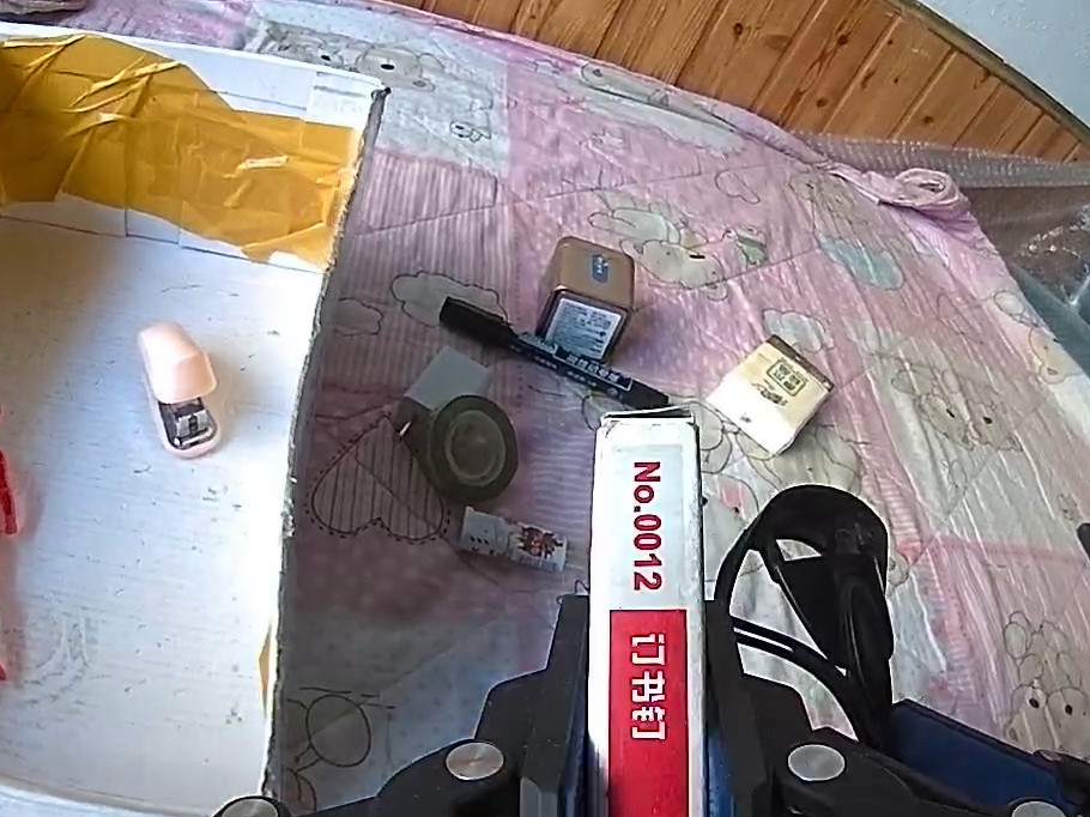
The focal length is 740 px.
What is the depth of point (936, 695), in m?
0.369
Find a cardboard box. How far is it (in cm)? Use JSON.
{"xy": [645, 512], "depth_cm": 9.8}
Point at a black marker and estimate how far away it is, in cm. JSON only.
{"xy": [459, 316], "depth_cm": 38.5}
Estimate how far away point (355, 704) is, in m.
0.244
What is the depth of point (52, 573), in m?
0.212
